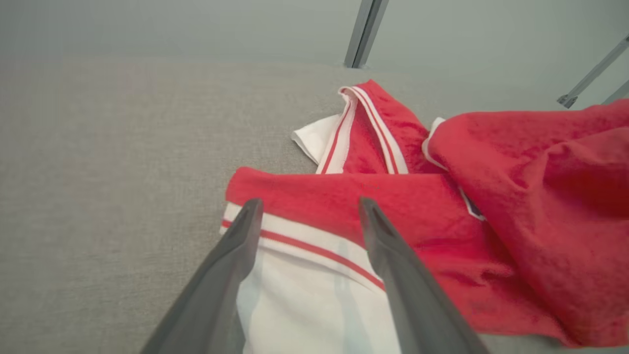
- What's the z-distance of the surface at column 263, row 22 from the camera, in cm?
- Roughly 52.6 cm
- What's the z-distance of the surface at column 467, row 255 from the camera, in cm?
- Roughly 14.6 cm
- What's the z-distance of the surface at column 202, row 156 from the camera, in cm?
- Roughly 19.3 cm
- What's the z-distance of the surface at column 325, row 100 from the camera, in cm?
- Roughly 28.0 cm
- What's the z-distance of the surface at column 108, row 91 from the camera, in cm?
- Roughly 22.9 cm
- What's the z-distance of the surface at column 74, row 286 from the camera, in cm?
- Roughly 12.5 cm
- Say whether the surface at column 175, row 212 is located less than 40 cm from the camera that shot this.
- Yes
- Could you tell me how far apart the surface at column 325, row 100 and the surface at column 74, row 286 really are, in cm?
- Roughly 26.2 cm
